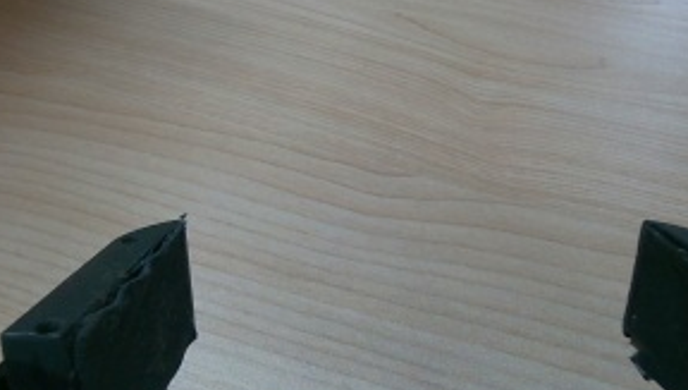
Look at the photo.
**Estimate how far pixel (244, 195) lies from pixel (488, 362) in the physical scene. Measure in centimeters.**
9.7 centimeters

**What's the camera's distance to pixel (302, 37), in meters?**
0.236 meters

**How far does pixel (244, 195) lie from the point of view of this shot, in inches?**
7.2 inches

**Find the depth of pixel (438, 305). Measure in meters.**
0.159 meters

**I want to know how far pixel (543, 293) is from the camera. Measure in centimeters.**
16.2 centimeters

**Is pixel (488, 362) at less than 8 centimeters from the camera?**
nope

